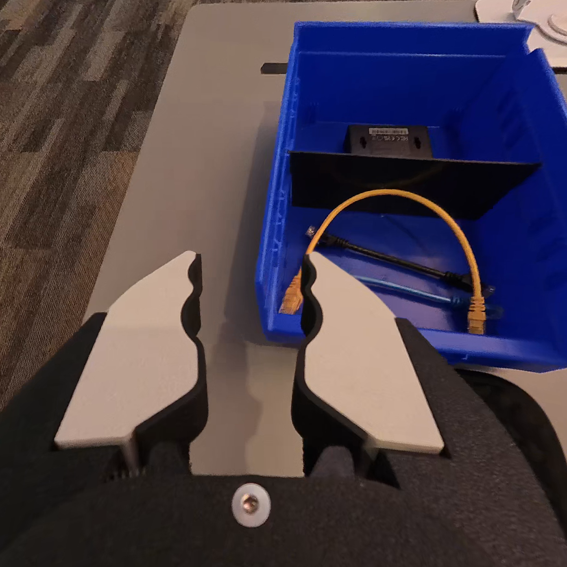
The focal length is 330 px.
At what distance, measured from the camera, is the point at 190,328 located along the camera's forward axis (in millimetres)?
96

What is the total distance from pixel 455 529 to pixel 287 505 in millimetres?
24

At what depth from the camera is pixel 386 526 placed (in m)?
0.050

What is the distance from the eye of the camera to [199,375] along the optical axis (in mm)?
74

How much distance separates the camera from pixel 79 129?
141.9 cm

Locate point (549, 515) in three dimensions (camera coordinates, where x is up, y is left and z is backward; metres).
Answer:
(-0.037, -0.042, -0.058)

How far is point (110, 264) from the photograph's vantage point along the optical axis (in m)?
0.315

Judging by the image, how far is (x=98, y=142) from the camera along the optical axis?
1.384 meters

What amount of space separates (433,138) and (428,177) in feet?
0.430

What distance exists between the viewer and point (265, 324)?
23.0 centimetres

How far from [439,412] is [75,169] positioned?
1641 mm

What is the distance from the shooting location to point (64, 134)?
1.404 metres

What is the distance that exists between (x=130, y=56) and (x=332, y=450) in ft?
7.167

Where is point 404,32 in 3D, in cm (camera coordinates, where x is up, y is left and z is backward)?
(23.6, -11.1, -31.3)

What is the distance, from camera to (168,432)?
0.220ft

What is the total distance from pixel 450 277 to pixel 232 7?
53.6cm

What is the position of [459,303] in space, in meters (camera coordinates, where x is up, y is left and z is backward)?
(-0.016, -0.147, -0.295)

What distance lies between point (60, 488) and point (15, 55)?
2.556 m
